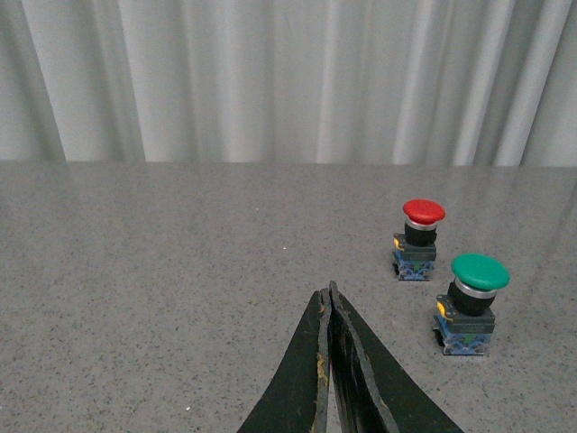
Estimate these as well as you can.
Question: i need the depth for the green button at (471,302)
Give it in inches. Just the number.
Answer: 10.1

Question: I'm trying to figure out if point (165,292) or point (202,27) is closer to the camera. Which?
Answer: point (165,292)

Question: Is point (500,231) nearer to the camera than point (489,194), or the other way round?
Answer: point (500,231)

Question: Is point (332,164) more distant from the camera than 10 inches?
Answer: yes

Question: i need the depth for point (456,220)
Give it in inches. Just the number.
Answer: 18.8

Question: Between point (68,265) and the green button at (471,302), what's the distance? Give it in inches. Just the number.
Answer: 15.2

Question: How far does point (68,265) lie from the point of view of this shot? Give it in inches. Just the number.
Answer: 15.0

Question: How distant is point (202,27) from point (332,164)? Give it in inches. Just the number.
Answer: 12.5

